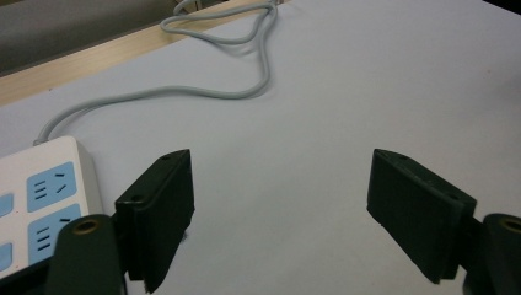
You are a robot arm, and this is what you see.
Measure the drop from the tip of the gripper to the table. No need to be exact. Around 0.11 metres.
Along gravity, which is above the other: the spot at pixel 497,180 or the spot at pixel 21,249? The spot at pixel 21,249.
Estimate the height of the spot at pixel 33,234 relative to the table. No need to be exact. Around 0.03 metres.
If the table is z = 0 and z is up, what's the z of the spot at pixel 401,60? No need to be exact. Around 0.00 metres.
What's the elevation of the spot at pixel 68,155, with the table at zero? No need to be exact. Around 0.03 metres.
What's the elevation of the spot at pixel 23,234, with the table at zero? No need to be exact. Around 0.03 metres.
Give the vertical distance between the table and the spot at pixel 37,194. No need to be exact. Around 0.03 metres.
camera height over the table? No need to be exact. Around 0.21 metres.
